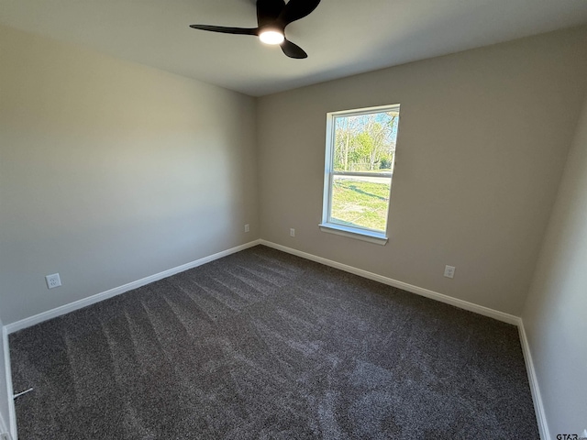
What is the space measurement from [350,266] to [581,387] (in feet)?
6.71

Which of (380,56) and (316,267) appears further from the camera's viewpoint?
(316,267)

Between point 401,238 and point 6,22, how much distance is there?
141 inches

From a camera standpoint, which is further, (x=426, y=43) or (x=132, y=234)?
(x=132, y=234)

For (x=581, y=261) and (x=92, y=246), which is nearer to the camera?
(x=581, y=261)

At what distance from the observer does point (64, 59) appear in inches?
74.4

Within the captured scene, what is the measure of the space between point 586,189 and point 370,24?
1.63 m

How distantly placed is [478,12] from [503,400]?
2.34m

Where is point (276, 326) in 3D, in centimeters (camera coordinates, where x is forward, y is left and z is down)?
(200, 14, 91)

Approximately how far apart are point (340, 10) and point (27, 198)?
268 centimetres

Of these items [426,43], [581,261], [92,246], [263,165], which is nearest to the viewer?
[581,261]

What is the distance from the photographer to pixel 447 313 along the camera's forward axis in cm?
218

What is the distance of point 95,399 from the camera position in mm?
1372

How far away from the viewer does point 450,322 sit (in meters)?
2.06

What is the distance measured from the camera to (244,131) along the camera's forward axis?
340cm

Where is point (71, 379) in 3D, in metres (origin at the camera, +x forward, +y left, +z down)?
(1.49, 1.40, 1.01)

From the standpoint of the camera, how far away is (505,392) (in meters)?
1.43

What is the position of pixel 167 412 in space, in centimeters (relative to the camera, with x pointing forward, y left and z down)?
(130, 70, 107)

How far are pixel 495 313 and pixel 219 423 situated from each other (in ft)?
7.80

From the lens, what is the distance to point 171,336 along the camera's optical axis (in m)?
1.87

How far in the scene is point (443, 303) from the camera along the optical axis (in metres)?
2.32

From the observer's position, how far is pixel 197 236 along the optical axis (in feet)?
10.2

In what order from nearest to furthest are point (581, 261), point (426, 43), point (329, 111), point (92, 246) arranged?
point (581, 261) < point (426, 43) < point (92, 246) < point (329, 111)
